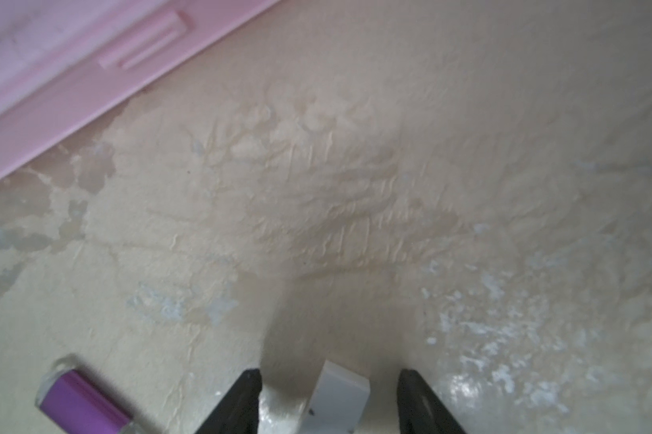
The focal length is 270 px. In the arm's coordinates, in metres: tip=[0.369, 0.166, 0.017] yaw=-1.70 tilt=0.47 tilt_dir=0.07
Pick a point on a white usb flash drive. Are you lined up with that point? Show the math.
White usb flash drive: pixel (335, 411)
Going straight down, the gripper lands at: (330, 388)
Gap right in the picture ≈ 0.002 m
Gap up in the picture ≈ -0.008 m
Picture right, in the arm's axes = (cos(yaw), sin(yaw)) = (cos(-1.70), sin(-1.70)) = (-0.129, -0.992)
Picture up, in the arm's axes = (-sin(yaw), cos(yaw)) = (0.992, -0.129)
Move = gap right * picture right + gap up * picture up = 0.002 * (-0.129, -0.992) + (-0.008) * (0.992, -0.129) = (-0.008, -0.001) m
Goal = tip + move = (0.369, 0.166) + (-0.008, -0.001) = (0.361, 0.165) m
Distance to move = sqrt((-0.008)^2 + (-0.001)^2) = 0.008 m
Lined up (within 0.02 m)? 0.008 < 0.02, so yes
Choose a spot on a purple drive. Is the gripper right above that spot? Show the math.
Purple drive: pixel (88, 415)
Going straight down, the gripper lands at: (330, 388)
Gap right in the picture ≈ -0.093 m
Gap up in the picture ≈ -0.016 m
Picture right, in the arm's axes = (cos(yaw), sin(yaw)) = (cos(-1.70), sin(-1.70)) = (-0.129, -0.992)
Picture up, in the arm's axes = (-sin(yaw), cos(yaw)) = (0.992, -0.129)
Move = gap right * picture right + gap up * picture up = -0.093 * (-0.129, -0.992) + (-0.016) * (0.992, -0.129) = (-0.004, 0.094) m
Goal = tip + move = (0.369, 0.166) + (-0.004, 0.094) = (0.365, 0.260) m
Distance to move = sqrt((-0.004)^2 + 0.094^2) = 0.094 m
Lined up (within 0.02 m)? 0.094 >= 0.02, so no
